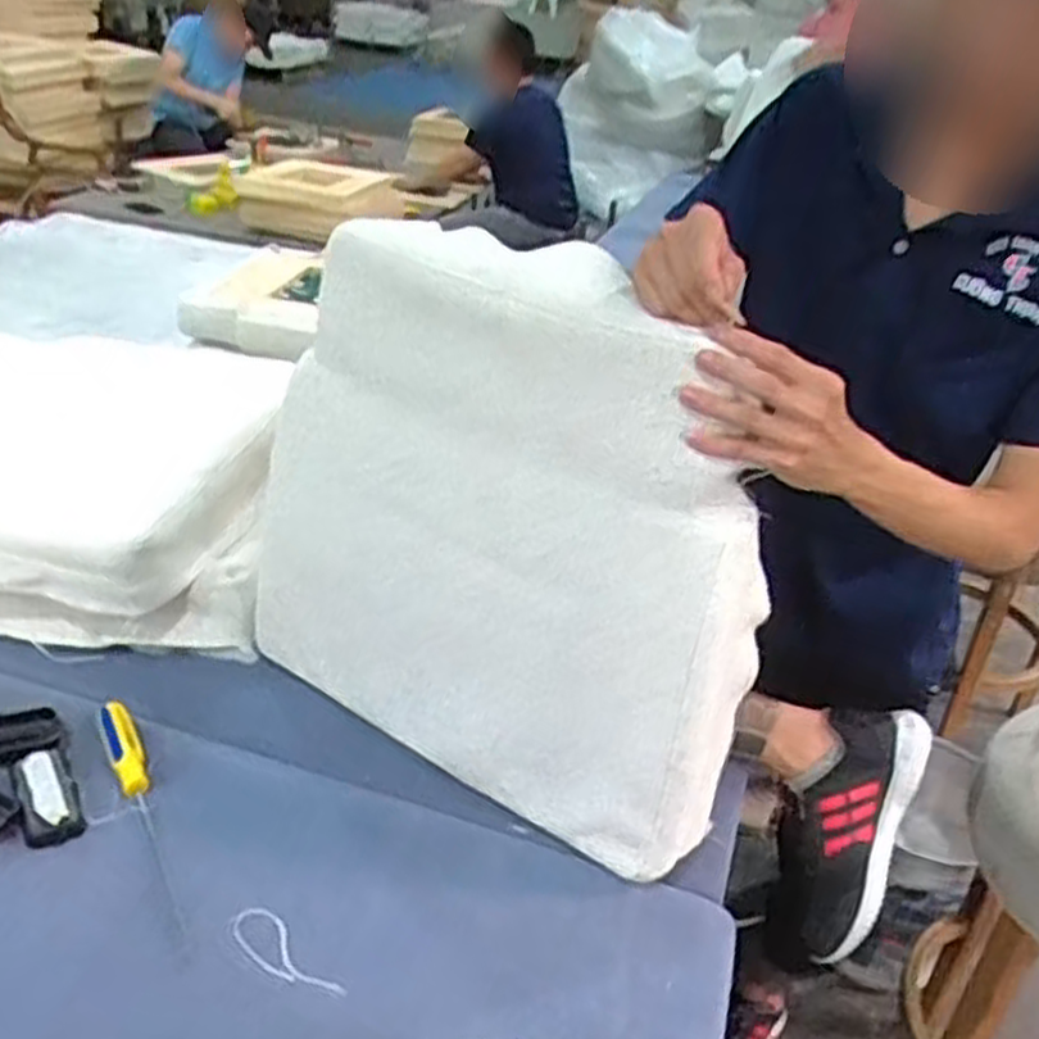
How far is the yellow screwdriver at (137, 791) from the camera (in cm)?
91.9
